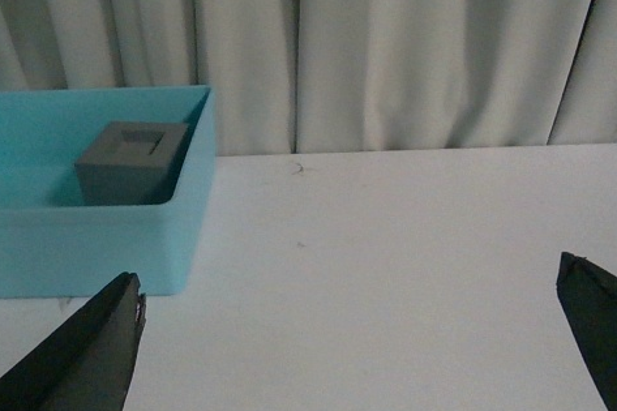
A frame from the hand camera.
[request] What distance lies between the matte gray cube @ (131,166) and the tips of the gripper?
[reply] 410 mm
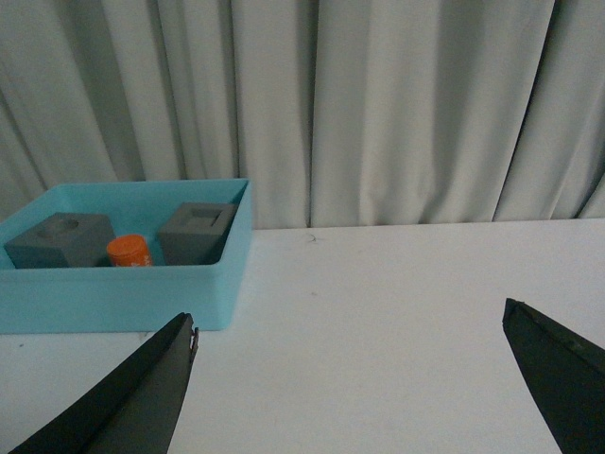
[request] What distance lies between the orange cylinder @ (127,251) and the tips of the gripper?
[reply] 421 mm
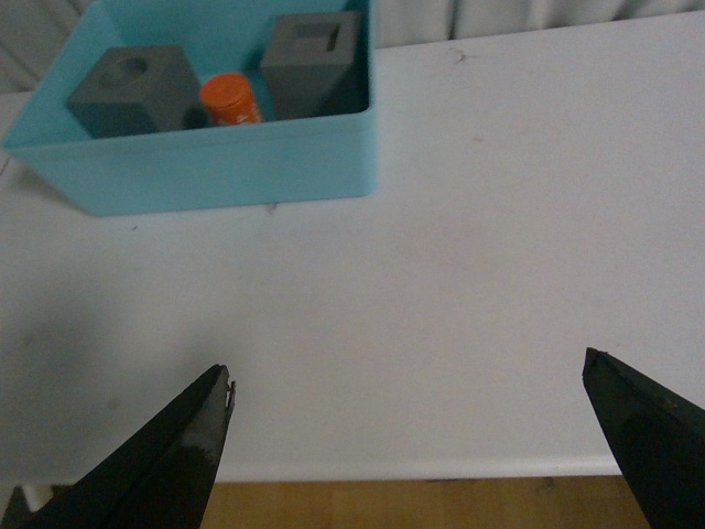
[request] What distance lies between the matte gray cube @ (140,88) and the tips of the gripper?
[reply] 414 mm
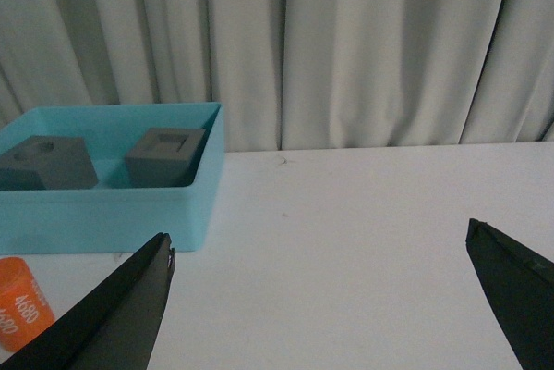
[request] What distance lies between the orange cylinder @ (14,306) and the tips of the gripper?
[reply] 344 mm
